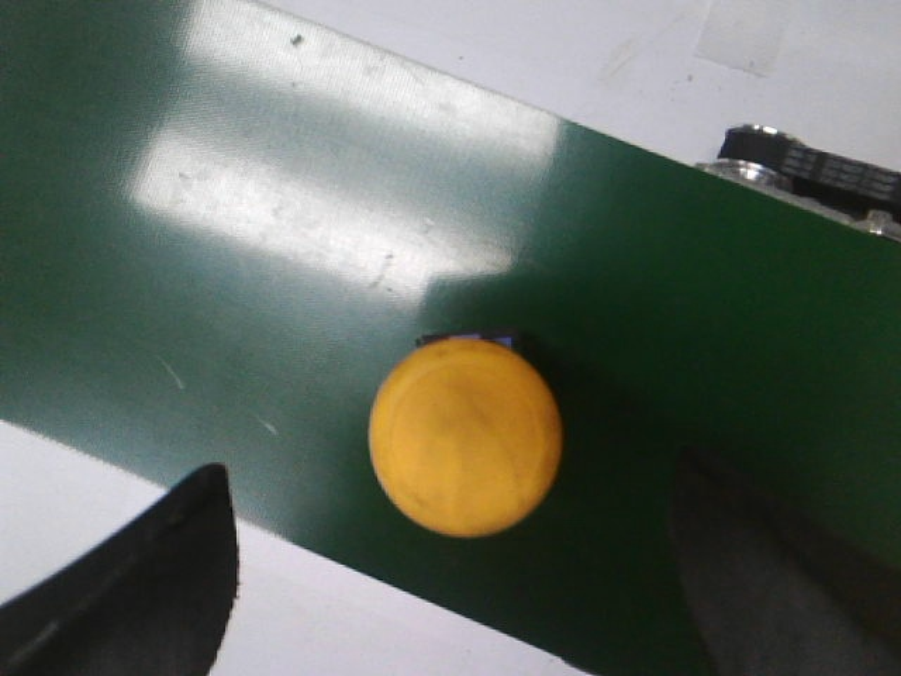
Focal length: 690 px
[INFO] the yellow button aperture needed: 39 mm
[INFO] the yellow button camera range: 137 mm
